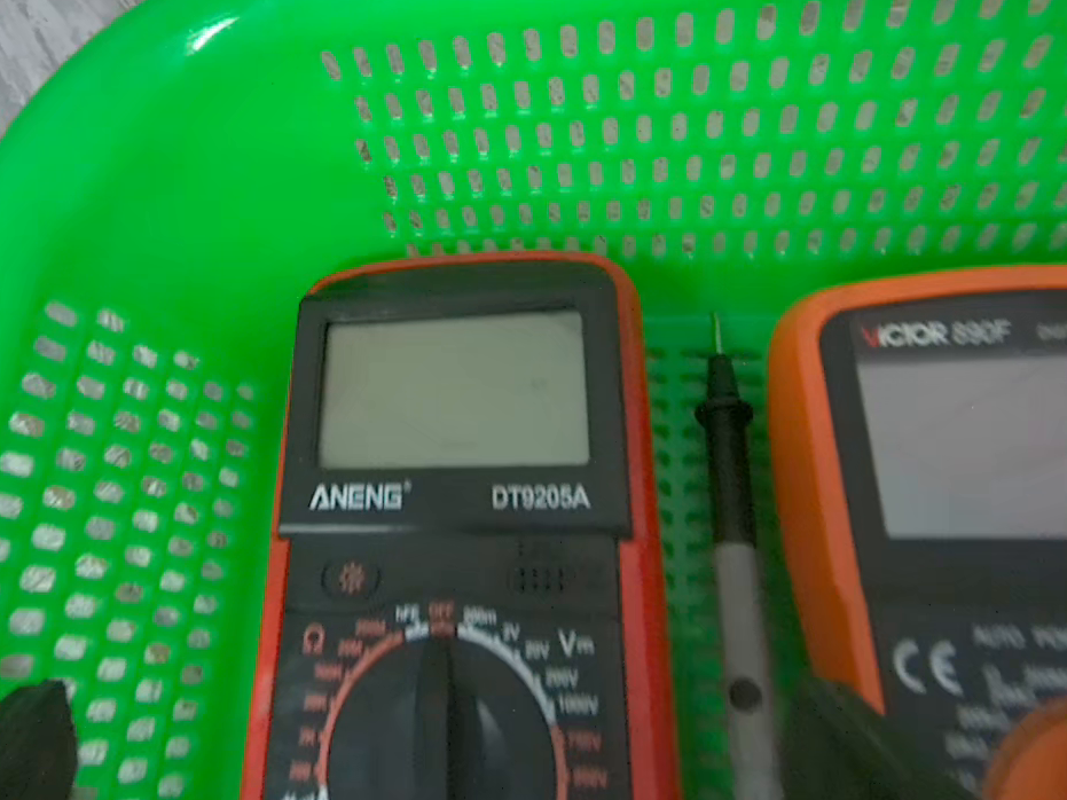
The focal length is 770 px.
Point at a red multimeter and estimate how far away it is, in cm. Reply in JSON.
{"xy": [459, 781], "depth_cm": 14.3}
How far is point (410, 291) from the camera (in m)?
0.186
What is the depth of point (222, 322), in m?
0.184
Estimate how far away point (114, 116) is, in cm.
14.8
